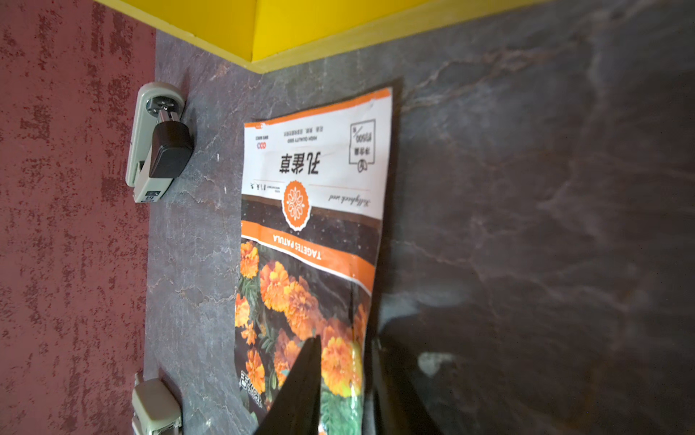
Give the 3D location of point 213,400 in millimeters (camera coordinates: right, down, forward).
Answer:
(-111, 150, 209)

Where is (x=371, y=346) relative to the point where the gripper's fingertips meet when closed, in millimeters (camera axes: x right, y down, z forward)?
(11, -1, 2)

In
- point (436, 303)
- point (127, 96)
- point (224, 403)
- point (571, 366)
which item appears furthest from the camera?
point (127, 96)

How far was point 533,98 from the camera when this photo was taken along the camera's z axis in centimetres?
6.5

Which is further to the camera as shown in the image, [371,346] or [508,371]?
[371,346]

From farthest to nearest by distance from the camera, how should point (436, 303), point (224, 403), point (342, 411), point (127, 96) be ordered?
point (127, 96) → point (224, 403) → point (342, 411) → point (436, 303)

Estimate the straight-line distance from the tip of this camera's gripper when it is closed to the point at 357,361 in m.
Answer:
0.01

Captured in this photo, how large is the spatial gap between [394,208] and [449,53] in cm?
5.1

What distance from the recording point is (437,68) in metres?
0.08

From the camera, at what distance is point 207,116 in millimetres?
215

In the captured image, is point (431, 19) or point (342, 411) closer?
point (431, 19)

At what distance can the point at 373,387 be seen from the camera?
0.10 m

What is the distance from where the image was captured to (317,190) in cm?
11.6

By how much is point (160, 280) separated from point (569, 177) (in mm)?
407

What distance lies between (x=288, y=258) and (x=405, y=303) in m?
0.07

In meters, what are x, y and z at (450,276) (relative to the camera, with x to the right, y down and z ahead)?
(0.035, 0.019, 0.079)

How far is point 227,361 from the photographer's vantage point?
0.622ft

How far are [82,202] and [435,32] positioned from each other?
0.50m

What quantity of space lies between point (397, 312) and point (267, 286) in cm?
8.7

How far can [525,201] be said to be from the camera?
6.6cm

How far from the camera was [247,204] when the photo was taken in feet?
0.53

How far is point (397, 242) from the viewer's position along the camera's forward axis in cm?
9.2

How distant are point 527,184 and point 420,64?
5.2 cm

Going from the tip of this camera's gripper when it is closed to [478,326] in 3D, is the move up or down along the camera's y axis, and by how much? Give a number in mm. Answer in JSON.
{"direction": "up", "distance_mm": 19}

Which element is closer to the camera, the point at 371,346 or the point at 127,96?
the point at 371,346

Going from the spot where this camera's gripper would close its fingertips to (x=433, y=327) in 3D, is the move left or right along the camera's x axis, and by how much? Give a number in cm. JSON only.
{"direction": "right", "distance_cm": 3.0}

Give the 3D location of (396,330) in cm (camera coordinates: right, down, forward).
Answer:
(2.0, 4.1, 9.2)
